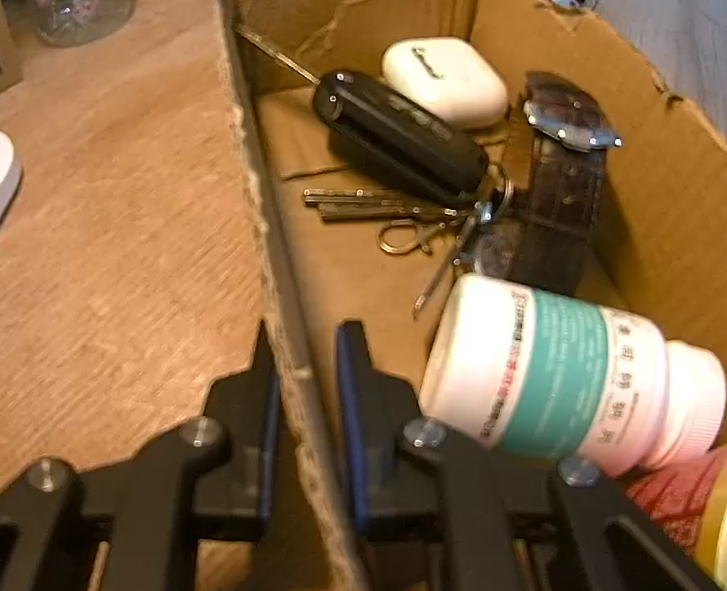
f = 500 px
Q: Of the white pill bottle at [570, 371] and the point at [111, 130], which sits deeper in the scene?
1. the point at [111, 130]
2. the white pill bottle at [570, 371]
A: 1. the point at [111, 130]
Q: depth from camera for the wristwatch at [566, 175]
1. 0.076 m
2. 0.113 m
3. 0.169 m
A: 2. 0.113 m
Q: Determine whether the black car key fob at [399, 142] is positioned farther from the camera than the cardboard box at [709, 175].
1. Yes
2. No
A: 1. Yes
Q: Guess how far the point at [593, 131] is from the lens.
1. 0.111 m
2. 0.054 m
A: 1. 0.111 m
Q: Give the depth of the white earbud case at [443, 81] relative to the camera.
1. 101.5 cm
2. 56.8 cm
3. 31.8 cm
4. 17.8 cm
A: 4. 17.8 cm
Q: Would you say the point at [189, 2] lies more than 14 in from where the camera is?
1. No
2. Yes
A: 1. No
